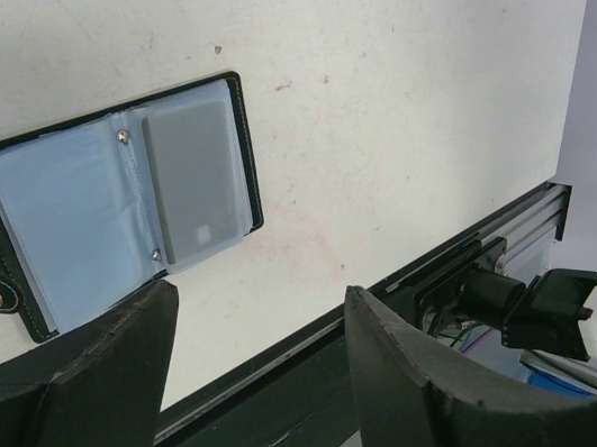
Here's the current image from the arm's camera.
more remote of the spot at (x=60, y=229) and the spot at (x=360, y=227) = spot at (x=360, y=227)
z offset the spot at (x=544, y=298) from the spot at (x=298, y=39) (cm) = 18
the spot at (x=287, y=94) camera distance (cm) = 33
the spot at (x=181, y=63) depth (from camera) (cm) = 27
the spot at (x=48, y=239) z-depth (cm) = 23
